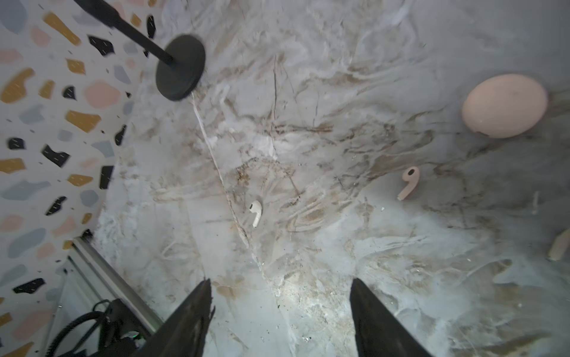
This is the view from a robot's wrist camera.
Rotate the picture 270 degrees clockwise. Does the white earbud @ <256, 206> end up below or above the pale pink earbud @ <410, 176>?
below
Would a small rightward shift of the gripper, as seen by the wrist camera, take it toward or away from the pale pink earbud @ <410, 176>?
toward
